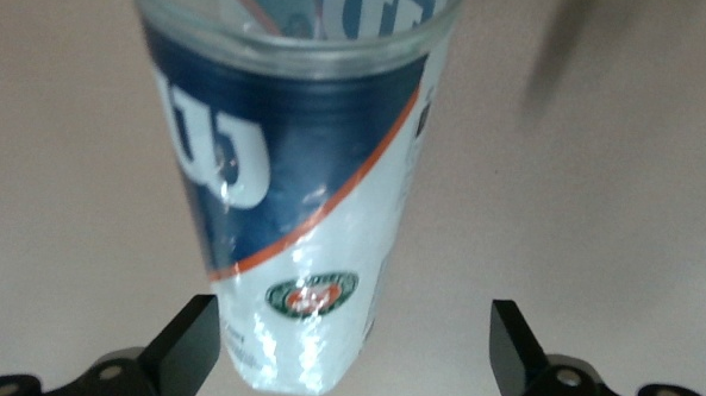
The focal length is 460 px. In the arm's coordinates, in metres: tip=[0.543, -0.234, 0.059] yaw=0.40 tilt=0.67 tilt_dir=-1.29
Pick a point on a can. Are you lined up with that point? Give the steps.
Can: at (299, 170)
Where the gripper would land if it went straight down: (356, 318)
Offset right in the picture ≈ -0.006 m
Offset up in the picture ≈ 0.087 m
Picture right, in the arm's axes = (cos(yaw), sin(yaw)) = (cos(0.40), sin(0.40)) = (0.921, 0.389)
Picture up, in the arm's axes = (-sin(yaw), cos(yaw)) = (-0.389, 0.921)
Move = offset right * picture right + offset up * picture up = -0.006 * (0.921, 0.389) + 0.087 * (-0.389, 0.921) = (-0.039, 0.078) m
New position = tip + move = (0.543, -0.234) + (-0.039, 0.078) = (0.504, -0.156) m
Length of the move = sqrt((-0.039)^2 + 0.078^2) = 0.087 m
Lined up (within 0.02 m)? 0.087 >= 0.02, so no
